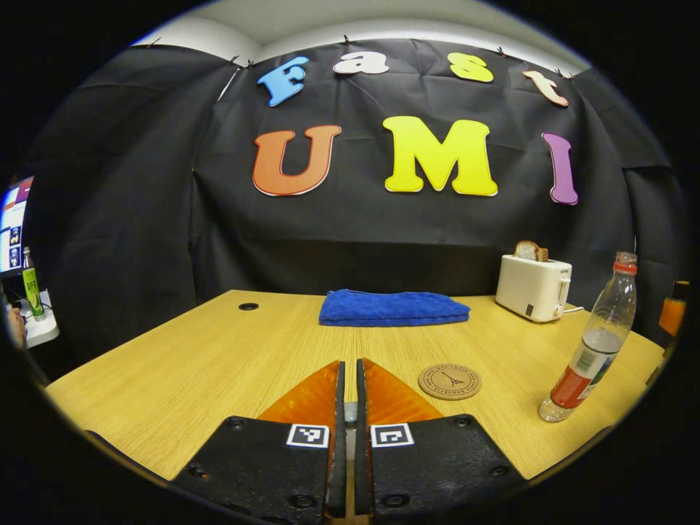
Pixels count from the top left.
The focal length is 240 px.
Question: Would you say the spot at pixel (316, 333) is behind the teapot lid @ (348, 414), depth-wise, from the camera's view?
Answer: yes

Question: which is deeper the spot at pixel (276, 230) or the spot at pixel (442, 319)
Answer: spot at pixel (276, 230)

Question: Along the viewing direction, how far away is the spot at pixel (203, 313)? Report lengths in cm. A rough figure will do. Just the number.
Answer: 47

